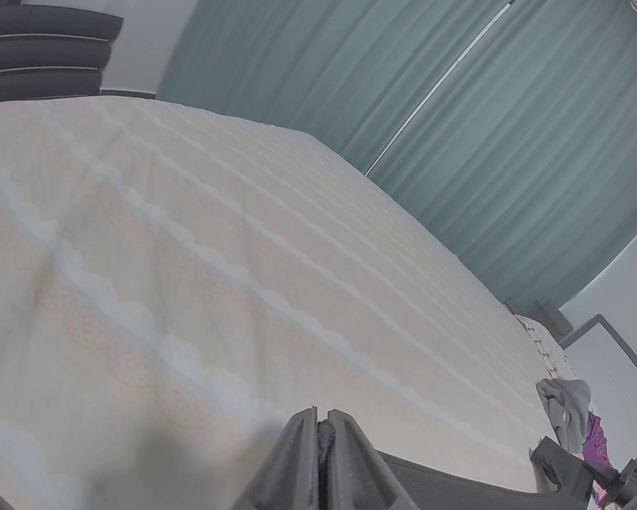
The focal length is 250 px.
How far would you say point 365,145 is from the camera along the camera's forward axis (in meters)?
1.338

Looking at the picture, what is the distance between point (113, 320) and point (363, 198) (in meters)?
0.616

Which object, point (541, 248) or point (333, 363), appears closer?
point (333, 363)

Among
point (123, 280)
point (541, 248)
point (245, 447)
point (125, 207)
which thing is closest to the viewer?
point (245, 447)

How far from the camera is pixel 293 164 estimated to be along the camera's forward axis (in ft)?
1.641

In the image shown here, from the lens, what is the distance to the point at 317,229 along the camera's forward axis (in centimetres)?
31.4

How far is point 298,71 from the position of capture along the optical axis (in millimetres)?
1297

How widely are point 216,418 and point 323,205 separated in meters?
0.350

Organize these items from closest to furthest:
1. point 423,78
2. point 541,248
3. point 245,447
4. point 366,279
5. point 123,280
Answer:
point 245,447 → point 123,280 → point 366,279 → point 423,78 → point 541,248

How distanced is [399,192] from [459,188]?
33.5 cm

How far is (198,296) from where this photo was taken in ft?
0.454

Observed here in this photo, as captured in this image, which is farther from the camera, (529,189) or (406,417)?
(529,189)

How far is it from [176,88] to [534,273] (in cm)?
285.1

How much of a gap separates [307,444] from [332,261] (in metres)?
0.217

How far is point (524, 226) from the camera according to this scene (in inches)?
47.29

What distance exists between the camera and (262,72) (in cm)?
135.6

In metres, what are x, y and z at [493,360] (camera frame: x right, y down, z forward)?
(0.337, 0.192, 0.378)

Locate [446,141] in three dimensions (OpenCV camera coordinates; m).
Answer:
(0.669, -0.618, 1.178)

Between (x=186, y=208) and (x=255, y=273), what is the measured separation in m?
0.084

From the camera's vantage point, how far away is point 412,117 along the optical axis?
119.4 cm

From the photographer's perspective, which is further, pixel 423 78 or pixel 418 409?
pixel 423 78

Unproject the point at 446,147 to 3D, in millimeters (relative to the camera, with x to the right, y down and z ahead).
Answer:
(674, -590, 1190)

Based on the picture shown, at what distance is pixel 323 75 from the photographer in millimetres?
1265
